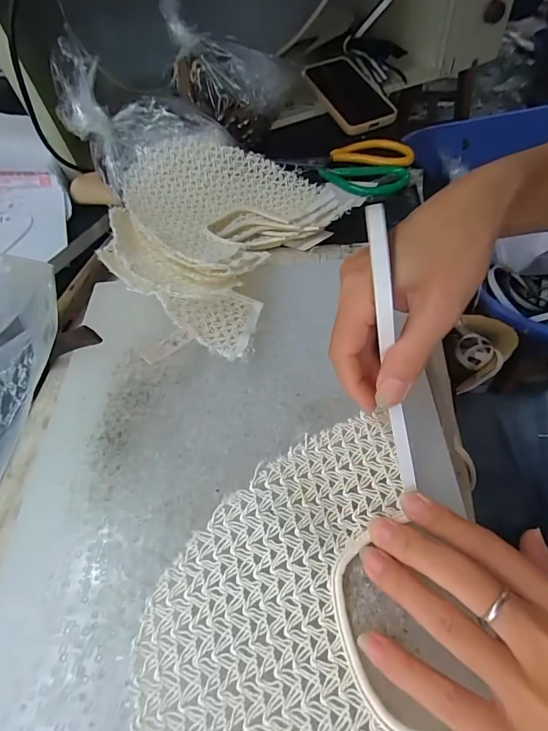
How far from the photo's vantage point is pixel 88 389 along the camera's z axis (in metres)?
0.281

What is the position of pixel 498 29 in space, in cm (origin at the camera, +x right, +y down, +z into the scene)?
(32.9, -49.0, 56.0)

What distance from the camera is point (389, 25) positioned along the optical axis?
0.575 m

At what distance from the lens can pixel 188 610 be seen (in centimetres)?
18.5

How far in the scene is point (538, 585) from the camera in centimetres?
15.9

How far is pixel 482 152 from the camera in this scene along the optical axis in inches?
28.90

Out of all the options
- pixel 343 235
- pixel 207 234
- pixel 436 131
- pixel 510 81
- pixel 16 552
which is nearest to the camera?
pixel 16 552

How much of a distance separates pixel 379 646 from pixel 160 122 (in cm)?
48.5

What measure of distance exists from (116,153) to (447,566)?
478 mm

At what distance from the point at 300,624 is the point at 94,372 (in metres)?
0.215

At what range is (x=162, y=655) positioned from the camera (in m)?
0.176

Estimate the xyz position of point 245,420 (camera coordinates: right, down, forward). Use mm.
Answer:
(-18, 37, 253)

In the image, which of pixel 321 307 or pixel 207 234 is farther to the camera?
pixel 207 234

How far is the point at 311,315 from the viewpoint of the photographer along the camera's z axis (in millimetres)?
298

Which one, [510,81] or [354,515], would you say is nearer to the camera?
[354,515]

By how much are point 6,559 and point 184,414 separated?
0.135m

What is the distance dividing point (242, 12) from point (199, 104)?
225 mm

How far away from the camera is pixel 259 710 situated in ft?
0.547

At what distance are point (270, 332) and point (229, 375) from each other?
0.047m

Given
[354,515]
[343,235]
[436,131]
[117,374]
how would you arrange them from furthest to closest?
[436,131] > [343,235] > [117,374] > [354,515]

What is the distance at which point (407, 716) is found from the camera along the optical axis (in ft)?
0.530

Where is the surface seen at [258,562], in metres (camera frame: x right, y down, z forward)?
(-0.008, 0.100, 0.195)

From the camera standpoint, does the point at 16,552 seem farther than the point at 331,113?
No
